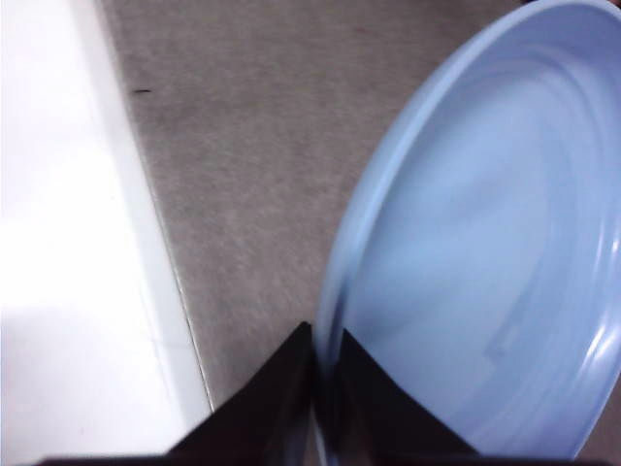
1. What's the z-distance of the surface at column 411, row 130 from the camera?
Roughly 10.2 centimetres from the viewpoint.
2. What's the camera depth reading for the blue plate at column 485, row 252?
It's 17.3 centimetres away.
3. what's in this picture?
a light blue plate is tilted up on the right, held at the dark gripper, with a grey surface behind it and a white area along the left.
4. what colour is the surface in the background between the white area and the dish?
it's a greyish brown.
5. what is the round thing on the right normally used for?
serving or eating food
6. How much distance lies between the blue plate at column 485, row 252 and the surface at column 171, row 248, point to point?
It's about 14.6 centimetres.
